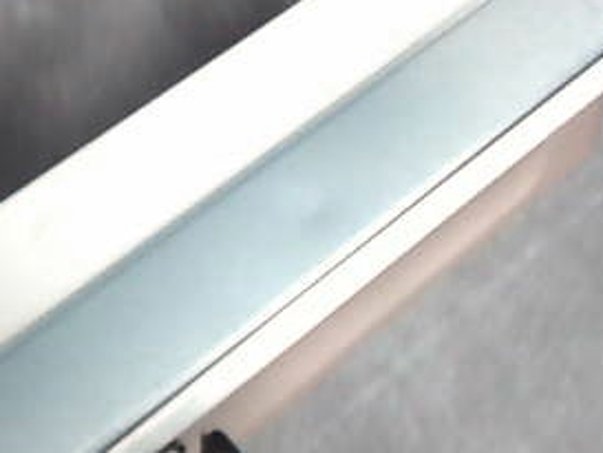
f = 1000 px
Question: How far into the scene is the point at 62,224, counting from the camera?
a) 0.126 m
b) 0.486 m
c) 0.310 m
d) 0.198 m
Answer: a

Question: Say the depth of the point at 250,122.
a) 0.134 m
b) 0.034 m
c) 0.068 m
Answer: a

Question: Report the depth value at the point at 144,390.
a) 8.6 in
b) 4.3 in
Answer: b

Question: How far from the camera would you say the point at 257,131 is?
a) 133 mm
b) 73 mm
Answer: a

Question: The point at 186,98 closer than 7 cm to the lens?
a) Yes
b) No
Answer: b

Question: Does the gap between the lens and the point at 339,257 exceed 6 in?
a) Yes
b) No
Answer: b

